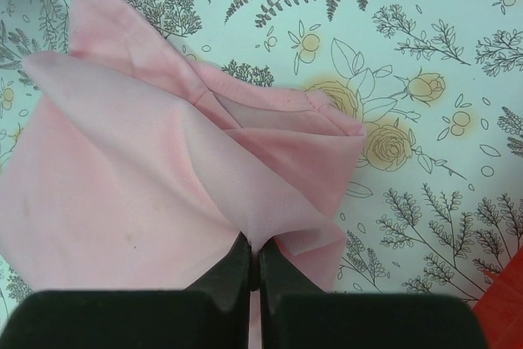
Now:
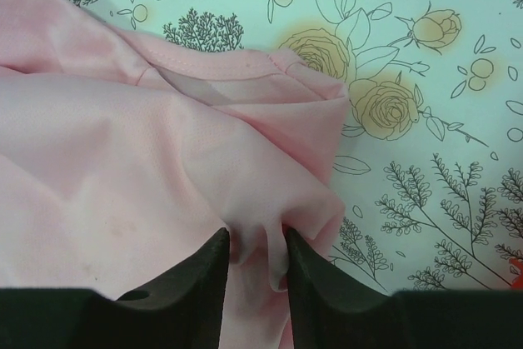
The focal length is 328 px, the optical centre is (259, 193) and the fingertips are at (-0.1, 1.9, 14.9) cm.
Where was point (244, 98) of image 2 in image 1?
[281, 126]
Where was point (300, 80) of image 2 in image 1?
[329, 118]
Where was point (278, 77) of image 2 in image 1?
[312, 113]
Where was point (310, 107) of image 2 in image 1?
[334, 140]
